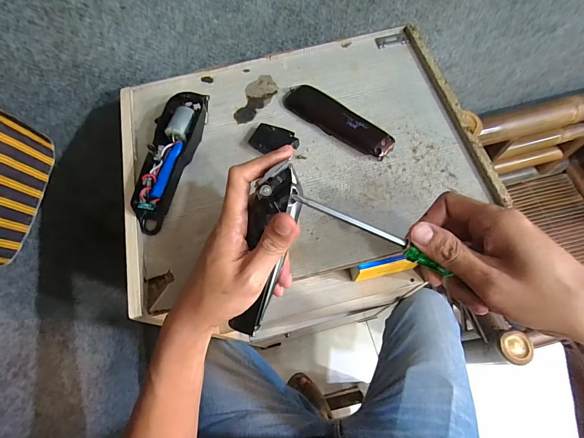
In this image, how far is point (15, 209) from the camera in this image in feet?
1.02

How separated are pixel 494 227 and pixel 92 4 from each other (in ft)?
1.52

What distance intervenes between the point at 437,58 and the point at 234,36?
353 mm

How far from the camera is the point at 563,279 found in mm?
211

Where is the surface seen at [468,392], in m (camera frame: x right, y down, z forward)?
(0.314, 0.309, 0.592)

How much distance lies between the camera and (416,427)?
53.1cm

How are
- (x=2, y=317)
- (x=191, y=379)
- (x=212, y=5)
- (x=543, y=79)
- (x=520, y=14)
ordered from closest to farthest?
(x=191, y=379)
(x=212, y=5)
(x=2, y=317)
(x=520, y=14)
(x=543, y=79)

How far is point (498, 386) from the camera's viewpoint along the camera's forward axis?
726mm

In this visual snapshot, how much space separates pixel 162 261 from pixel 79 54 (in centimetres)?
29.3

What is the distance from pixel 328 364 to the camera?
1.12 metres

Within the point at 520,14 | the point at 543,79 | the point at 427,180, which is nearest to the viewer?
the point at 427,180

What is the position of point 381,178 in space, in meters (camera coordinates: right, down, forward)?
(0.100, -0.045, 0.371)

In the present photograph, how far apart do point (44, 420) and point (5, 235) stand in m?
0.34

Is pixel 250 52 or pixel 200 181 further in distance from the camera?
pixel 250 52

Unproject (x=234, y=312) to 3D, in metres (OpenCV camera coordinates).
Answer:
(-0.047, 0.076, 0.273)

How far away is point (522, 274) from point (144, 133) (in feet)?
1.38

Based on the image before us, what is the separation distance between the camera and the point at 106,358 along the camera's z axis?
654 millimetres

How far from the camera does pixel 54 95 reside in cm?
46.2

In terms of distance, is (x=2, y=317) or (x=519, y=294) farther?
(x=2, y=317)

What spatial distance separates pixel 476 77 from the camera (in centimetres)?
64.4

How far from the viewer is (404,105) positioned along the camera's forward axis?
40.6 centimetres

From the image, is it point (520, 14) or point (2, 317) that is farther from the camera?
point (520, 14)

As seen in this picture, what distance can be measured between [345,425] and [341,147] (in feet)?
1.49
